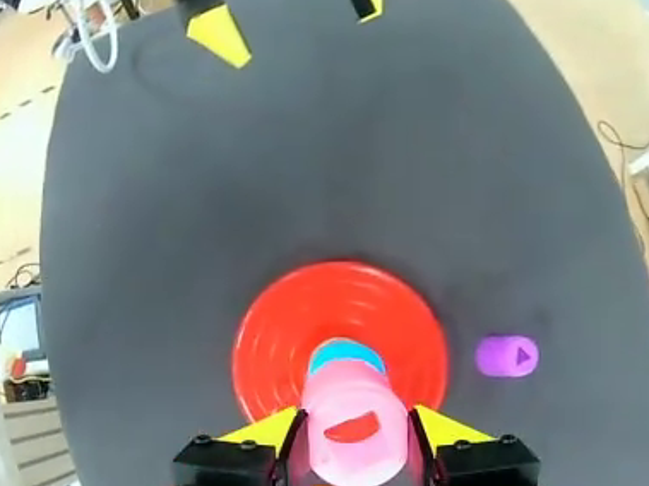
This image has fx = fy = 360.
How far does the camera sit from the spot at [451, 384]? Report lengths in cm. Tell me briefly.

It's about 28.0 cm away.

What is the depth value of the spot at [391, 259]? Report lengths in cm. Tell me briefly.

31.1 cm.

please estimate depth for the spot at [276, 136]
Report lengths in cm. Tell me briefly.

I'd say 34.5 cm.

